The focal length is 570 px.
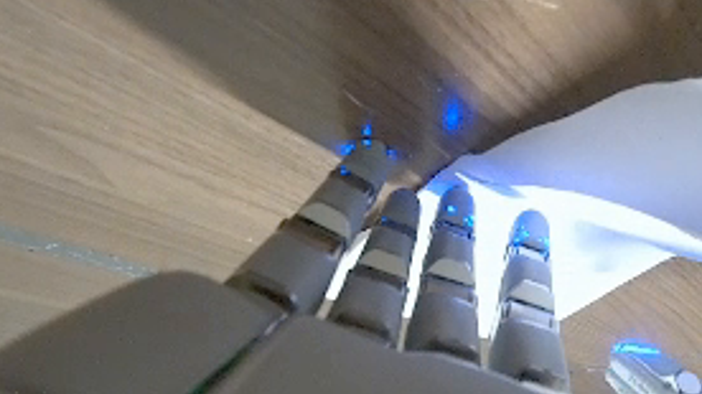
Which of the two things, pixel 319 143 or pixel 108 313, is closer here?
pixel 108 313

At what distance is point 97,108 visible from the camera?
18.9 centimetres

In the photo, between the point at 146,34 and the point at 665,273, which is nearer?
the point at 146,34

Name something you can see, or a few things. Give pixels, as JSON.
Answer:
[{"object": "raised paper", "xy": [700, 161]}]

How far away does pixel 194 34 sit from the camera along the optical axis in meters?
0.15

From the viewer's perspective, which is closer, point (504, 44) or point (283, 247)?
point (283, 247)

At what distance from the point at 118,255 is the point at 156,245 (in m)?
0.03

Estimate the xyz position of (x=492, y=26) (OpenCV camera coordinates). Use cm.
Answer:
(3.5, -3.8, 13.6)

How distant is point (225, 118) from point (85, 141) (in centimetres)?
5.0

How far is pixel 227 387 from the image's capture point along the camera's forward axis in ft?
0.23

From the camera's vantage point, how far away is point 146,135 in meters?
0.20

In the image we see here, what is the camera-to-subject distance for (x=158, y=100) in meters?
0.18

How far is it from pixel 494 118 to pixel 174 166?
0.11 m

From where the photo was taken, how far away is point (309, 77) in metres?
0.16

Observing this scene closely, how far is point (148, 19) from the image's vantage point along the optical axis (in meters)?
0.15

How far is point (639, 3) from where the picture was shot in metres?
0.12

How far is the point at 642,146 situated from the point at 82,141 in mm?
171

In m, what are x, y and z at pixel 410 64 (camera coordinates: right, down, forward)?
(0.017, -0.032, 0.152)
